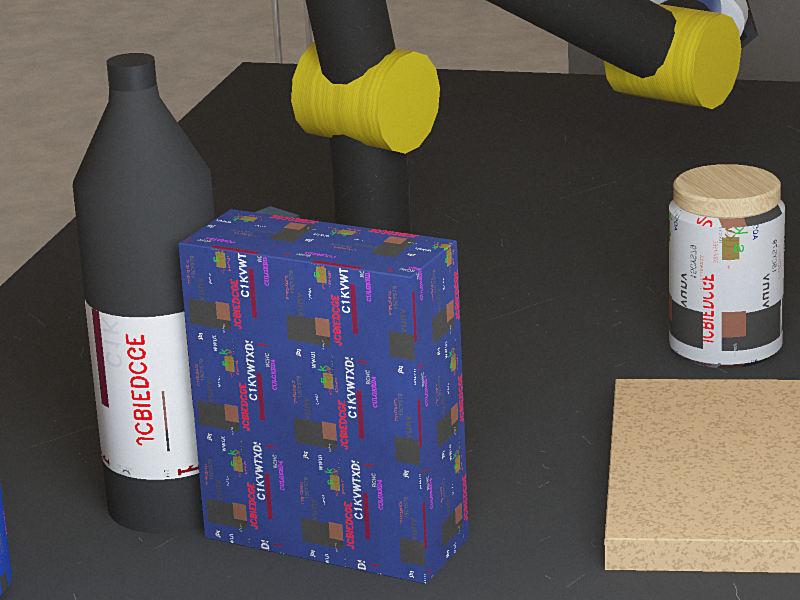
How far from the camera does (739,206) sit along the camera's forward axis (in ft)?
5.490

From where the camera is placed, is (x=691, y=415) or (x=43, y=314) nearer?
(x=691, y=415)

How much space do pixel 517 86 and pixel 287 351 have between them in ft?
3.256

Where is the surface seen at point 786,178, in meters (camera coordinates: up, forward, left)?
(0.109, 2.091, -0.347)

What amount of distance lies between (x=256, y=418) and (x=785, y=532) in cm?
33.8

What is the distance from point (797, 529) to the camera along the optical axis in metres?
1.448

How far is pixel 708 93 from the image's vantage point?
189.9 centimetres

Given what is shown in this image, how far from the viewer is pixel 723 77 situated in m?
1.914

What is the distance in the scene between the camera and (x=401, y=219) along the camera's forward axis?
1818 mm

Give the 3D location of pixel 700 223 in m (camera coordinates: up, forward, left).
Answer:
(0.055, 1.683, -0.217)

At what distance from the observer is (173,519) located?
5.011 feet

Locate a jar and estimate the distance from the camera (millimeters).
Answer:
[726, 265], 1688 millimeters

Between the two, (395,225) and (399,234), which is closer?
(399,234)

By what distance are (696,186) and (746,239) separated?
0.055m

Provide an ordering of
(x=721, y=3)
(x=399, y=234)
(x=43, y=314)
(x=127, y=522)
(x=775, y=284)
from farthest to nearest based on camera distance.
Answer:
(x=721, y=3)
(x=43, y=314)
(x=775, y=284)
(x=127, y=522)
(x=399, y=234)

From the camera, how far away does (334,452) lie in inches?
56.96

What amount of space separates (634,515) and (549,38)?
3.297 m

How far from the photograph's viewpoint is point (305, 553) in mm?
1488
